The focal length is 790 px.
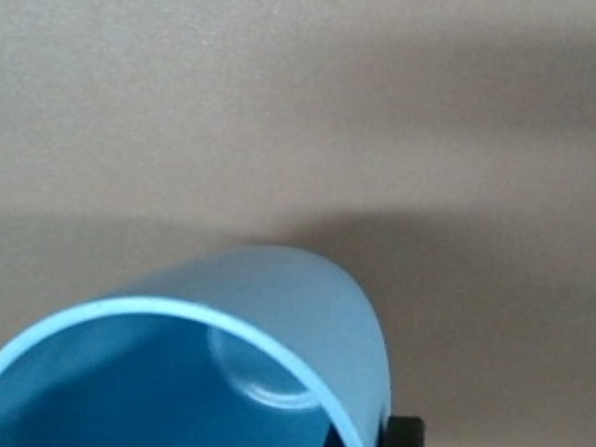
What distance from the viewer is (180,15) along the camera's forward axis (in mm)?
237

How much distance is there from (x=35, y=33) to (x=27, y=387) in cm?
11.6

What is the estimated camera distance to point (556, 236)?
0.791 ft

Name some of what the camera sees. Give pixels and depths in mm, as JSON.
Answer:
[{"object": "cup", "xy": [175, 413], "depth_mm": 220}]

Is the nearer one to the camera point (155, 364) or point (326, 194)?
point (155, 364)

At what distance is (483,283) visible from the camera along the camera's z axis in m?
0.247

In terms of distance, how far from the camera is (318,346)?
0.149m

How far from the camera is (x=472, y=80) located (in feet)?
0.764

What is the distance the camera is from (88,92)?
24.5 cm

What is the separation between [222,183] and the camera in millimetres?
248

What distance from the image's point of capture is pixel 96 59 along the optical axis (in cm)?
24.3

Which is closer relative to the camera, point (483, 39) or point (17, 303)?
point (483, 39)

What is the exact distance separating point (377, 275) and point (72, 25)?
11.7cm

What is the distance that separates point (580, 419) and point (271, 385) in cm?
10.3

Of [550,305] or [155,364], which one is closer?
[155,364]

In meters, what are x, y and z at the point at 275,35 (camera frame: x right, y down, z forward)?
(-0.006, -0.056, 0.236)

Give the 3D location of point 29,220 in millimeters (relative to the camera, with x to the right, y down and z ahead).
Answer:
(-80, -1, 256)
